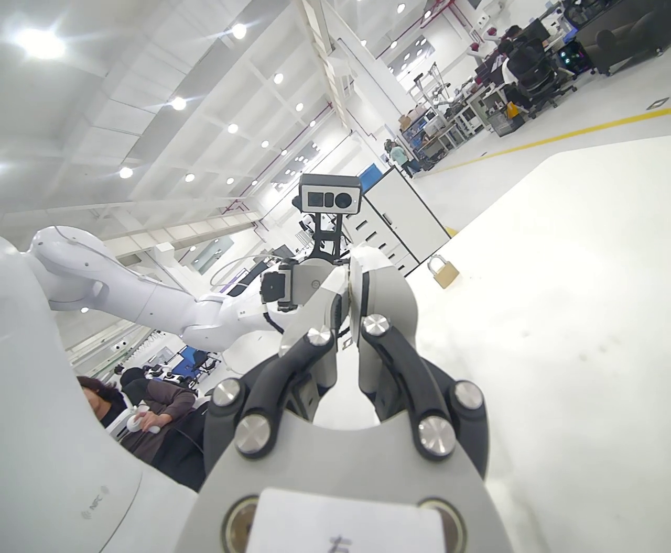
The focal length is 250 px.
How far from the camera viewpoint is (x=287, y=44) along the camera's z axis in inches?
160.73

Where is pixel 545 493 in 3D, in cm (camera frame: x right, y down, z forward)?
(15.0, 16.6, 15.9)

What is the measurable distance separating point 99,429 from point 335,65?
6.245 meters

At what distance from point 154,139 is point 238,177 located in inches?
102.04

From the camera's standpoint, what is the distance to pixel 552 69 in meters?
3.363

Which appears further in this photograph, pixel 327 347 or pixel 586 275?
pixel 586 275

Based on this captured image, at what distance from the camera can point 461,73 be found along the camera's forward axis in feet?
18.815

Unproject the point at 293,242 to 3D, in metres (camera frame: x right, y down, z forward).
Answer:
(-1.075, -0.561, 6.118)

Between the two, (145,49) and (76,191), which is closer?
(145,49)

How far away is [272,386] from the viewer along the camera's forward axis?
68 millimetres

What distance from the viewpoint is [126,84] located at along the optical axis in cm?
264.2

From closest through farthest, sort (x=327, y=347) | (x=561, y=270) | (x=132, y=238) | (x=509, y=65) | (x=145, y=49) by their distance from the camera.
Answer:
(x=327, y=347) < (x=561, y=270) < (x=145, y=49) < (x=509, y=65) < (x=132, y=238)

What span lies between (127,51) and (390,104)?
185.48 inches

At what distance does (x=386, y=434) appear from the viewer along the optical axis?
0.209ft

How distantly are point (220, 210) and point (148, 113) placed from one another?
338.8 cm

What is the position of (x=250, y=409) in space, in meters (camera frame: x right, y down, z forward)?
(-0.022, 0.037, 0.061)

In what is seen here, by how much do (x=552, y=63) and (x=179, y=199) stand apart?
22.885 ft

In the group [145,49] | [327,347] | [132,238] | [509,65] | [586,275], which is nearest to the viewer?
[327,347]

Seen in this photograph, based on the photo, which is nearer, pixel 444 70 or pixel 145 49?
pixel 145 49

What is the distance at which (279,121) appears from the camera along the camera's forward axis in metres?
5.572

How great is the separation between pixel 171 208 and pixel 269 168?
263.8 centimetres

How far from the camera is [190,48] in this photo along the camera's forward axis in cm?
288.1

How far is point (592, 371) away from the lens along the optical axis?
19.7 centimetres
